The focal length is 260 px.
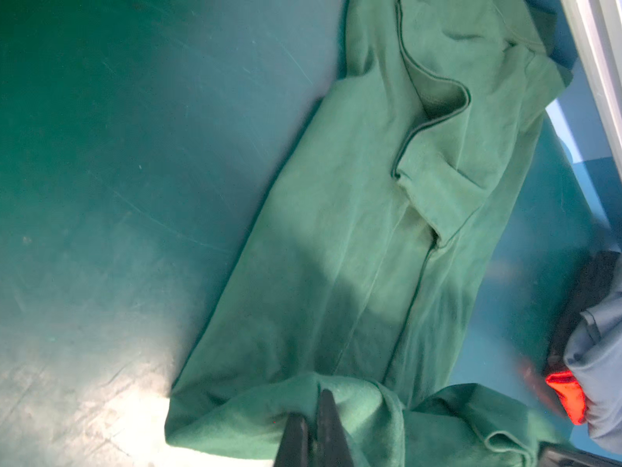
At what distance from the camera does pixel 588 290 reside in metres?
0.436

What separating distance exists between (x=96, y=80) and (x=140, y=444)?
0.659 feet

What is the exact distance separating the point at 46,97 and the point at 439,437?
29.0cm

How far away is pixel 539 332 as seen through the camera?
1.363 feet

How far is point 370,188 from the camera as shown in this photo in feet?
0.741

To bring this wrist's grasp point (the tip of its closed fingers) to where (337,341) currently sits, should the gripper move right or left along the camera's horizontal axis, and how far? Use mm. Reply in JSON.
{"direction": "right", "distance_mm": 24}

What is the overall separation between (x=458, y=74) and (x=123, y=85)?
11.34 inches

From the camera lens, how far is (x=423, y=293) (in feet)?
0.875

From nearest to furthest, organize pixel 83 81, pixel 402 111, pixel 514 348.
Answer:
1. pixel 83 81
2. pixel 402 111
3. pixel 514 348

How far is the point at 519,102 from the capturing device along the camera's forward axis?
0.301 m

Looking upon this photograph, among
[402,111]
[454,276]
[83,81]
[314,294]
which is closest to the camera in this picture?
[83,81]

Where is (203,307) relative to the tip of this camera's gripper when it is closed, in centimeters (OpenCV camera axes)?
(-6.9, -0.8, 7.8)

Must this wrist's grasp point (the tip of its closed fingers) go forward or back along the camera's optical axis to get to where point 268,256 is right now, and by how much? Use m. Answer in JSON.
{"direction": "forward", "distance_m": 0.094}

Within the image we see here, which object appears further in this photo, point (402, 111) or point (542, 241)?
point (542, 241)

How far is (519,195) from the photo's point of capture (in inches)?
13.71

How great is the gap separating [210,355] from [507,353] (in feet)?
1.364

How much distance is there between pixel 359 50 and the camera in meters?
0.208

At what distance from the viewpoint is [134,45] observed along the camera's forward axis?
0.471ft

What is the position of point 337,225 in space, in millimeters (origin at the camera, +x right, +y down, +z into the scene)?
(21, -5, 209)

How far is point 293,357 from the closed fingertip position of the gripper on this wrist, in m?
0.106

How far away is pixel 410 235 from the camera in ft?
0.835

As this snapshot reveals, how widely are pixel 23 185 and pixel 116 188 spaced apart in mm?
37

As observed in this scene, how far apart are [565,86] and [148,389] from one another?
1.623 ft

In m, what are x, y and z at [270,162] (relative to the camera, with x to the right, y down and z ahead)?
(-0.029, -0.046, 0.183)

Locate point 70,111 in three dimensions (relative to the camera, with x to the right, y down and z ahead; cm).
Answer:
(-12.3, -5.8, 13.3)

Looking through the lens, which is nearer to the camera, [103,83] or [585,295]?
[103,83]

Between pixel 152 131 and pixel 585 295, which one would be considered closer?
pixel 152 131
